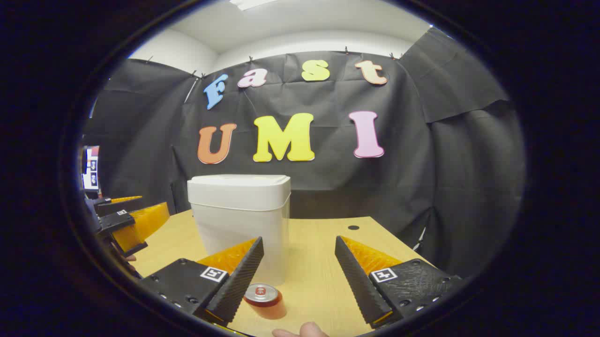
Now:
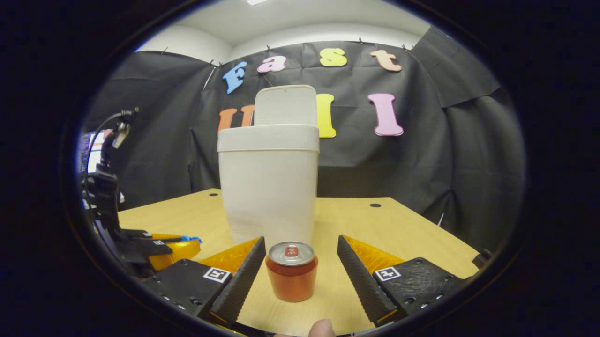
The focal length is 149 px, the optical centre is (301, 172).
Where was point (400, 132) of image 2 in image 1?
[380, 153]
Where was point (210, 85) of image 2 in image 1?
[191, 99]
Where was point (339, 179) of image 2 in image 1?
[316, 201]
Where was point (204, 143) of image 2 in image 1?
[185, 162]
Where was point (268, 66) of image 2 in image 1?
[249, 81]
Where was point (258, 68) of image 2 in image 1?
[239, 83]
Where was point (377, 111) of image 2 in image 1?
[357, 131]
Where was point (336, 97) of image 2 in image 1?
[316, 116]
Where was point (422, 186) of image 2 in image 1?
[402, 204]
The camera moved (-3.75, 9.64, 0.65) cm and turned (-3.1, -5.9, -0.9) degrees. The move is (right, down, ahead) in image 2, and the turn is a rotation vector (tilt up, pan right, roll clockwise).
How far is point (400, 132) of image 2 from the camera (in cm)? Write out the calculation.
In image 1: (380, 153)
Lens distortion: too large to triangulate
Estimated depth: about 63.4 cm
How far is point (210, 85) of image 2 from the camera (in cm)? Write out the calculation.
In image 1: (191, 99)
Lens distortion: too large to triangulate
Estimated depth: about 92.6 cm
